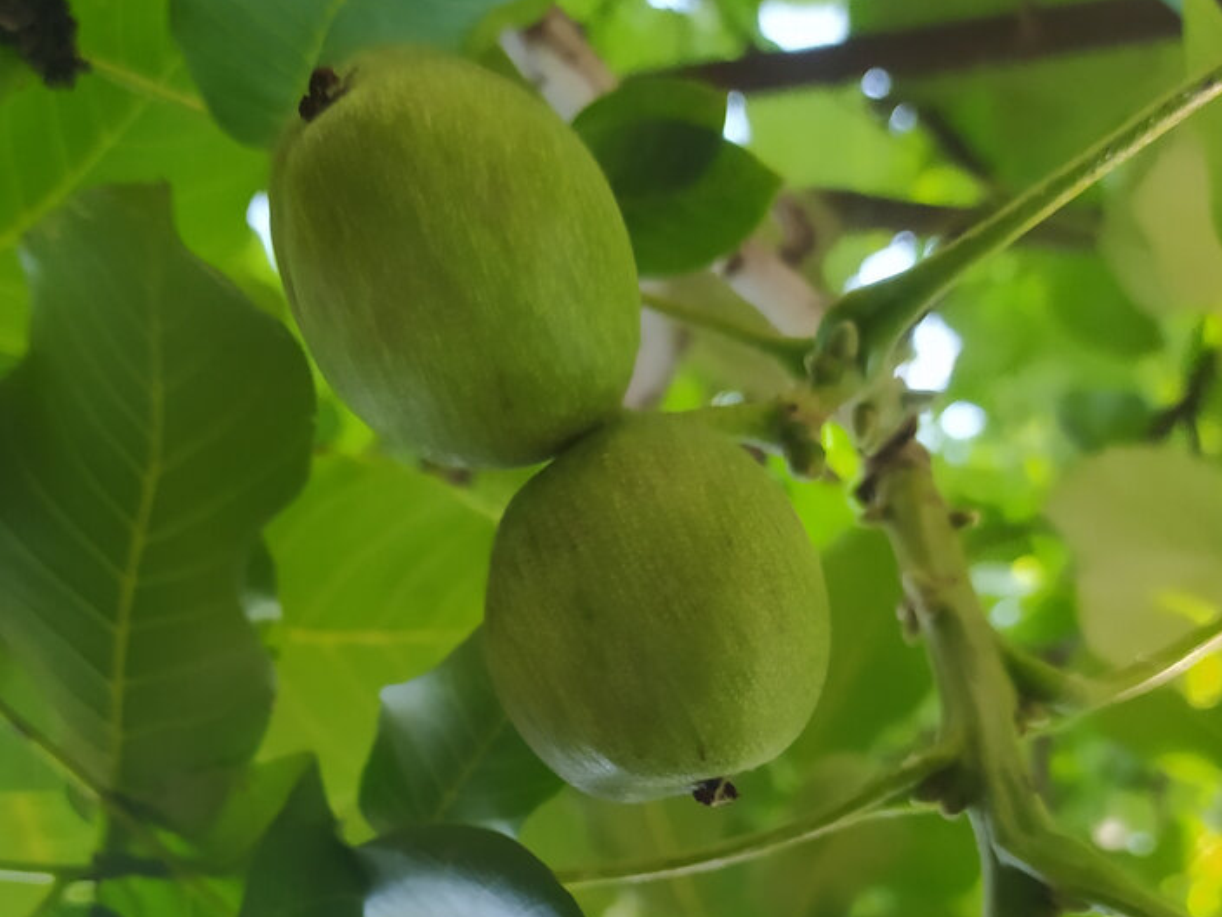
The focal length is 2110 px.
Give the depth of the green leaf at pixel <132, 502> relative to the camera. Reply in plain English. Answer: I'd say 318 mm.
